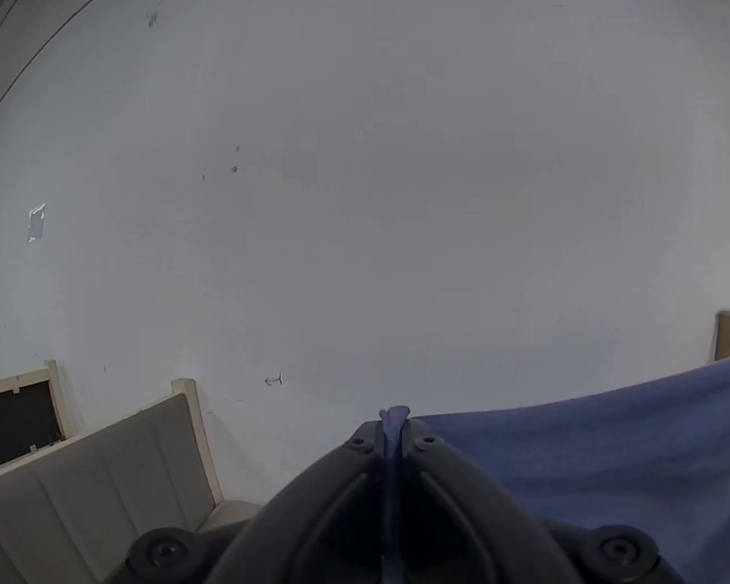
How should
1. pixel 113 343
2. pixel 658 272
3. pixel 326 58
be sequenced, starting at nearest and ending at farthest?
pixel 658 272 → pixel 326 58 → pixel 113 343

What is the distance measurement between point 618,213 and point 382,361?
671 mm

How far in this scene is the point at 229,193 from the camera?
0.77 meters

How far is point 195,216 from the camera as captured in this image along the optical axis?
0.79 metres

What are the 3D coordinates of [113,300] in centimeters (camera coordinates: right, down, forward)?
(-85.6, 2.9, 87.0)

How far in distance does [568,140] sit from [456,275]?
0.44 meters

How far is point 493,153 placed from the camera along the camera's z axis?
0.64 metres

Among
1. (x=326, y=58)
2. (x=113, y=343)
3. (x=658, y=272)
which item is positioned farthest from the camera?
(x=113, y=343)

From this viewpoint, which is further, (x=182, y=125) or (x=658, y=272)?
(x=182, y=125)

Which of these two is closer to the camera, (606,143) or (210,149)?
(606,143)

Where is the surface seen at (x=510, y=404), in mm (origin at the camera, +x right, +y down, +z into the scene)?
(334, 263, 656)

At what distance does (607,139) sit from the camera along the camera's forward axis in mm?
578

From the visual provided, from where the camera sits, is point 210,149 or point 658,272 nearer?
point 658,272

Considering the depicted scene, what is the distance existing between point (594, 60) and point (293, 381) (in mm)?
1190

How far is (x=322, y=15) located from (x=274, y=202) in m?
0.60

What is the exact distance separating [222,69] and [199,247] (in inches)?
22.24

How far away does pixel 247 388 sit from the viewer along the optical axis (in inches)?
30.65

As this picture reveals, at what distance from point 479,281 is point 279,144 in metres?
0.59

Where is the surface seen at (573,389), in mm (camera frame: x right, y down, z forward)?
(491, 235, 625)

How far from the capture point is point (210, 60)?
2.556 feet

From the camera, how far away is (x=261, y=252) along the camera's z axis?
755 mm

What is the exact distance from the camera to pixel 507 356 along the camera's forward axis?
2.146 feet

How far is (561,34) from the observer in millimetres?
578
